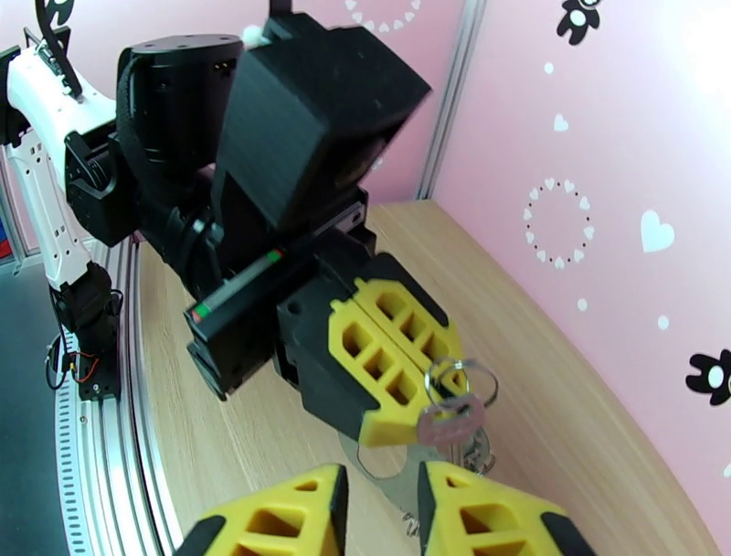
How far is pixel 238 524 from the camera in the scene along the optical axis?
6.0 centimetres

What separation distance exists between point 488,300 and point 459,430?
1.973 feet

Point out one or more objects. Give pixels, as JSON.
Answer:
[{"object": "keyring", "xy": [460, 377]}]

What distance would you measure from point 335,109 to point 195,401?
0.469m

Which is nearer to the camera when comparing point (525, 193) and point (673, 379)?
point (673, 379)

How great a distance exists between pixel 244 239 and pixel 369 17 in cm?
73.4

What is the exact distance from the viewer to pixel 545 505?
2.56 inches

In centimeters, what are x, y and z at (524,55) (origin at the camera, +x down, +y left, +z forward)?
(-47.6, -29.6, 63.0)

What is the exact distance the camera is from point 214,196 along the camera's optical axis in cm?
11.3

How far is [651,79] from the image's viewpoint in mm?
411

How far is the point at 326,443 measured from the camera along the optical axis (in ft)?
1.439

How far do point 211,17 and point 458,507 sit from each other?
0.760 m

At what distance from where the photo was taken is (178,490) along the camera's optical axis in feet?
1.128

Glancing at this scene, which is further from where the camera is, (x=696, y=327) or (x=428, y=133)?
(x=428, y=133)

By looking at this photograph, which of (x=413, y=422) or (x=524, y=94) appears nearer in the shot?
(x=413, y=422)

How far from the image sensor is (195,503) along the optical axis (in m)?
0.338

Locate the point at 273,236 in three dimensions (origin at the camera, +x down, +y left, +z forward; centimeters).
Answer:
(-2.0, 4.2, 14.7)

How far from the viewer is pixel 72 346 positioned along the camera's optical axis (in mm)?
430
